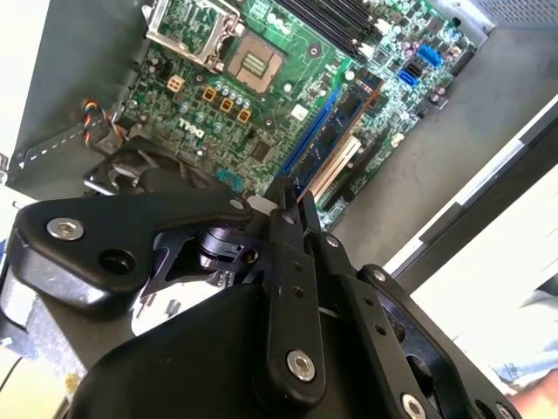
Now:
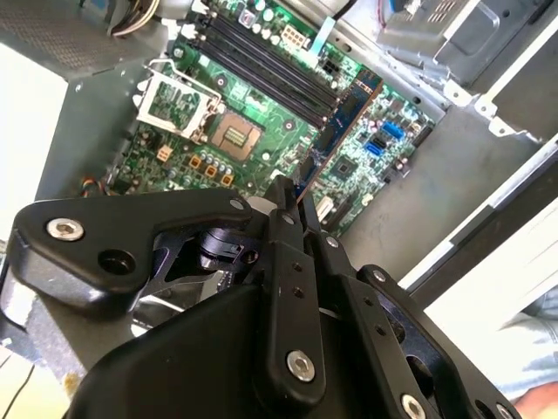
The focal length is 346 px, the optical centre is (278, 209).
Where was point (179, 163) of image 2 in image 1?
[191, 97]
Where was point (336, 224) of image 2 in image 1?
[362, 170]
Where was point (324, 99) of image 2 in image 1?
[355, 17]
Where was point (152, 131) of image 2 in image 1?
[162, 58]
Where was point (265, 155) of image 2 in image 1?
[287, 87]
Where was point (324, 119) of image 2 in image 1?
[354, 41]
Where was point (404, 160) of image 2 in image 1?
[441, 90]
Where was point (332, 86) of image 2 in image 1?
[364, 2]
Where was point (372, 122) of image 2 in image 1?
[408, 44]
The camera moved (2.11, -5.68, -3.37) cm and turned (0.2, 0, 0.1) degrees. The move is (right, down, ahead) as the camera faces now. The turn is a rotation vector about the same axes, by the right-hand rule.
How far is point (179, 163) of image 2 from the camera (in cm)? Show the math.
In image 1: (191, 97)
Lens distortion: small
Corrected for the turn = (191, 97) rotated by (-0.2, 0, -0.1) degrees = (191, 98)
Disparity in y = 98 - 163 = -65 px
Pixels from centre = 98 - 209 = -111 px
Depth = (focal length * move down - pixels from centre * move ahead) / disparity = (346 * (-5.68) - (-111) * (-3.37)) / (-65) = (-1965.28 - 374.07) / (-65) = -2339.35 / (-65) = 36.0 cm
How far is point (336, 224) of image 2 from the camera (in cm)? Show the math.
In image 1: (362, 170)
Lens distortion: small
Corrected for the turn = (362, 170) rotated by (-0.2, 0, -0.1) degrees = (362, 171)
Disparity in y = 171 - 224 = -53 px
Pixels from centre = 171 - 209 = -38 px
Depth = (focal length * move down - pixels from centre * move ahead) / disparity = (346 * (-5.68) - (-38) * (-3.37)) / (-53) = (-1965.28 - 128.06) / (-53) = -2093.34 / (-53) = 39.5 cm
